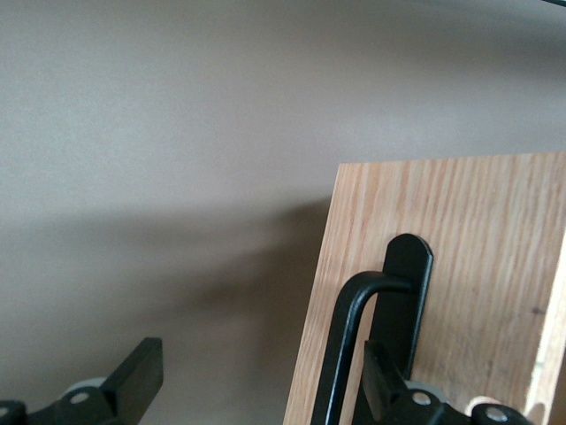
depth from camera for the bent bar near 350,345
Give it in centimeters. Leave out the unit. 15.6
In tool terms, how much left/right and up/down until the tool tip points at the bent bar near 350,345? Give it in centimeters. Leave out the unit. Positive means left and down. [-4.2, 0.5]
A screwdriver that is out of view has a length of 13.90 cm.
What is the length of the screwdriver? The length of the screwdriver is 13.90 cm.
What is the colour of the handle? The handle is black.
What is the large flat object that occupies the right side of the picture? A wooden panel
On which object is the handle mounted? The handle is mounted on the wooden panel.
